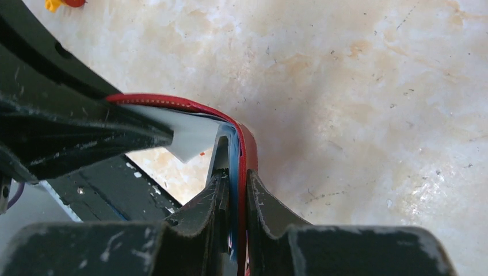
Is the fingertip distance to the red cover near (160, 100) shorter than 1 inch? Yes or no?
no
